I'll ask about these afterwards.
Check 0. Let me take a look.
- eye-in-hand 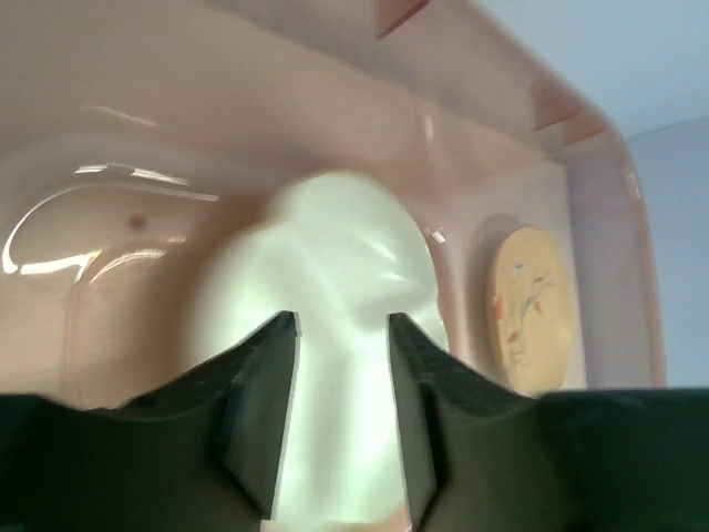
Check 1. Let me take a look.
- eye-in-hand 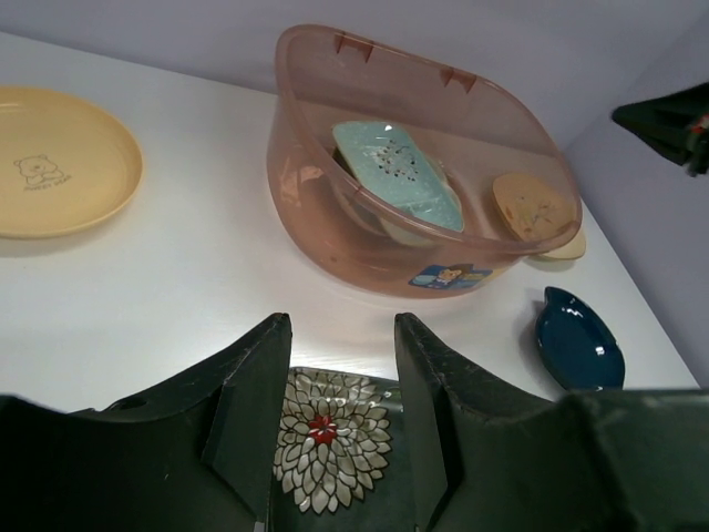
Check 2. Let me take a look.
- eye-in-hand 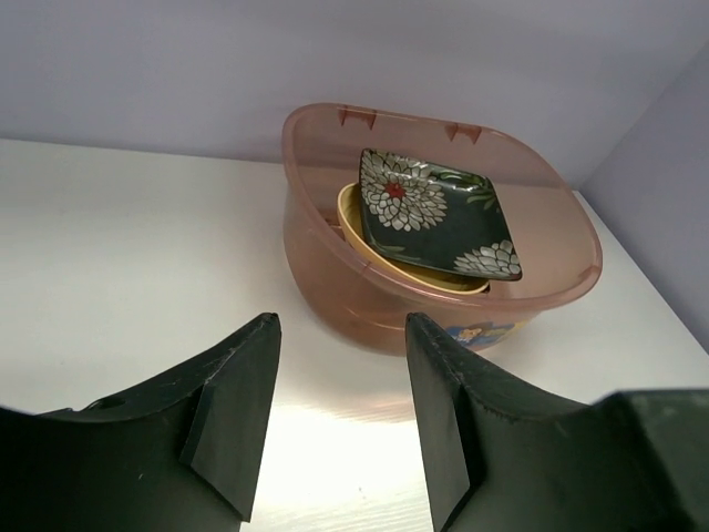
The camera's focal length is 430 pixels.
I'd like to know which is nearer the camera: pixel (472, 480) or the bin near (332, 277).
Pixel (472, 480).
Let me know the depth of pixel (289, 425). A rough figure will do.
442 mm.
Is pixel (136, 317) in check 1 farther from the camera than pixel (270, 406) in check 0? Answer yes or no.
Yes.
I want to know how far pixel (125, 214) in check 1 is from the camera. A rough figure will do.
451 mm.
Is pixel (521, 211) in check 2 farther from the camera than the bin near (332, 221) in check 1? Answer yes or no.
Yes.
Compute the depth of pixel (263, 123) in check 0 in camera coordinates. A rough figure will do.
263 mm.
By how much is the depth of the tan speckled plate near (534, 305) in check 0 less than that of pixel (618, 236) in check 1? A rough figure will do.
376 mm.
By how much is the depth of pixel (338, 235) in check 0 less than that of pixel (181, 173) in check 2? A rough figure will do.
388 mm.
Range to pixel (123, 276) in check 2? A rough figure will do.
491 mm.
